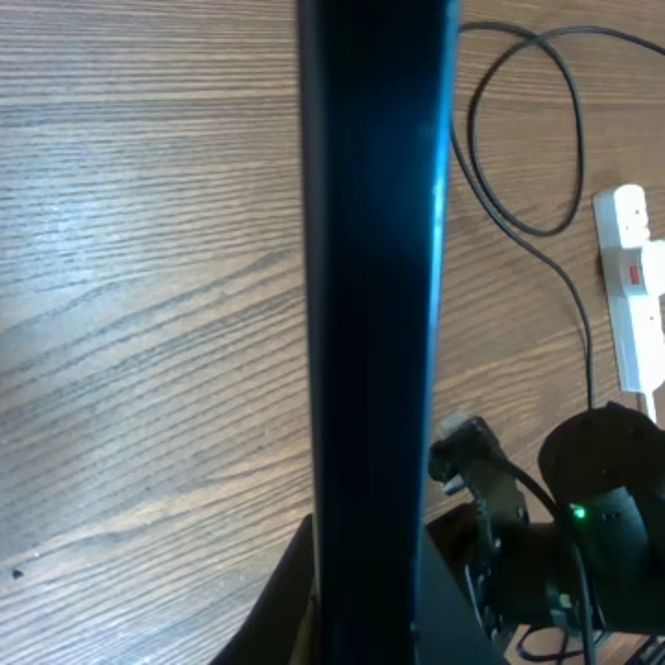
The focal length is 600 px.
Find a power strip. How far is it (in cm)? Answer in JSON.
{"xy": [641, 259], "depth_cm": 54.5}
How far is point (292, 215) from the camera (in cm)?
38.0
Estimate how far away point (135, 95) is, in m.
0.321
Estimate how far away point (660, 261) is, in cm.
55.1
